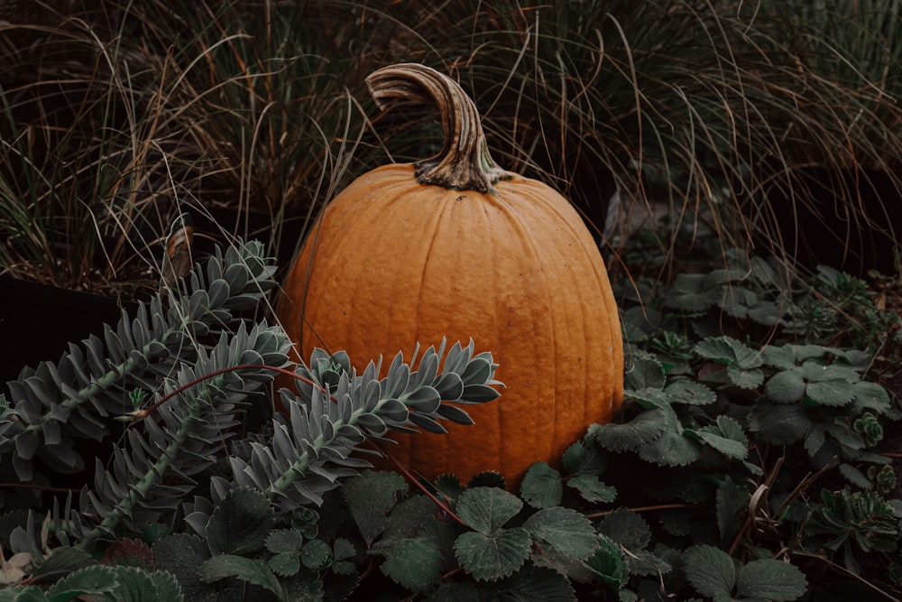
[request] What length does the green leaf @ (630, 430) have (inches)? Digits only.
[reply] 2
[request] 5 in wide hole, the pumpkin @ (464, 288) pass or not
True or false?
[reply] False
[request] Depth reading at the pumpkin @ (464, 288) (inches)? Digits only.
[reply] 33
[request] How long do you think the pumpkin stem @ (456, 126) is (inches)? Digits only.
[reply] 4
